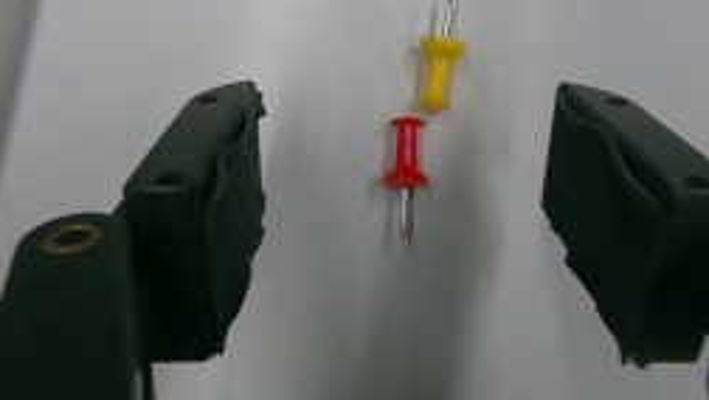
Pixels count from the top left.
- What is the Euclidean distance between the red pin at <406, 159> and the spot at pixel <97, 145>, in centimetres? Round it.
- 6 centimetres
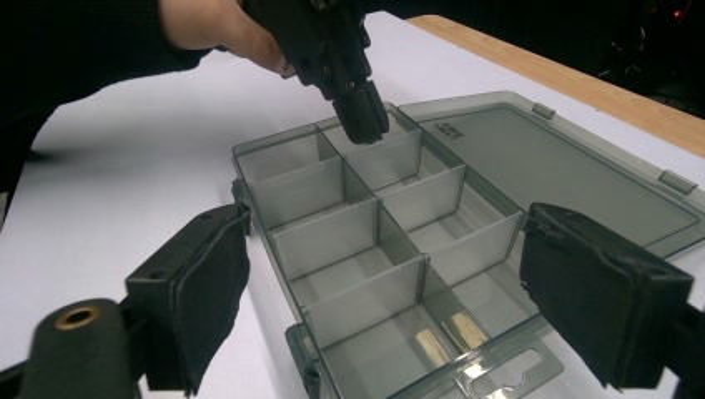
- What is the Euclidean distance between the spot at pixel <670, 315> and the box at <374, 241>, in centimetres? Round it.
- 17 centimetres
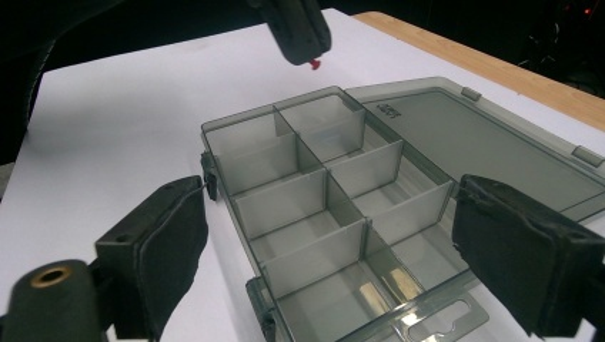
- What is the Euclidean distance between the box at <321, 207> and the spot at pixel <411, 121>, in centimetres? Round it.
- 13 centimetres
